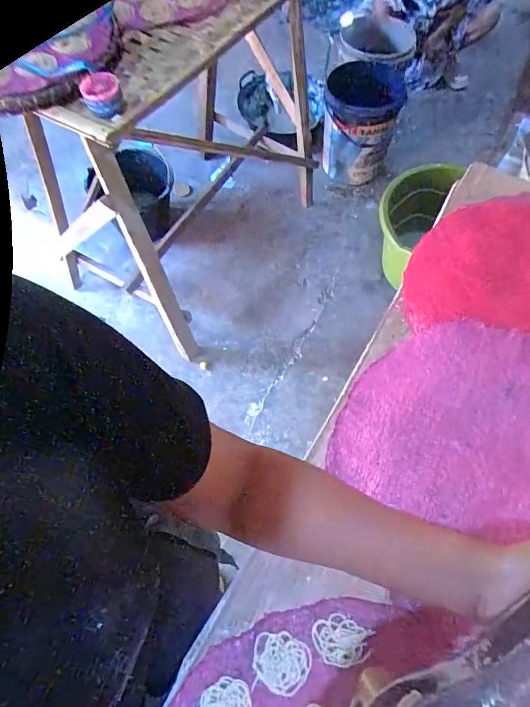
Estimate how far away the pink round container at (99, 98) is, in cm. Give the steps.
Edges: (102, 71), (102, 118)
True size ≈ 8.3 cm
Size in the image = 118 − 71 = 47 px
Focal length ≈ 440 px
Depth = focal length × true size ÷ size in the image = 440 × 8.3 ÷ 47 = 77.7 cm
